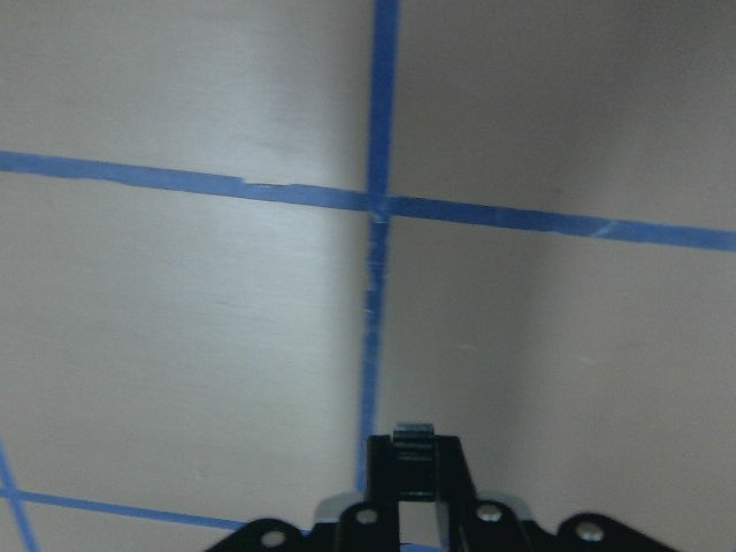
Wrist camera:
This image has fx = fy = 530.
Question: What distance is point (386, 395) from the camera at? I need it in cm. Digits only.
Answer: 33.7

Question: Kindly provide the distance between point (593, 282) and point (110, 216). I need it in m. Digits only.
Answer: 0.267

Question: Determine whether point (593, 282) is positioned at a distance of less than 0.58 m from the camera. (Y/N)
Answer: Y

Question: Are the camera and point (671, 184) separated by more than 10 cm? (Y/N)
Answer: Y

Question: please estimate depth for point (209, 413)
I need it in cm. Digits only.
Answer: 35.8

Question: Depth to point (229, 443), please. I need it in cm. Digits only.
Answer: 37.0

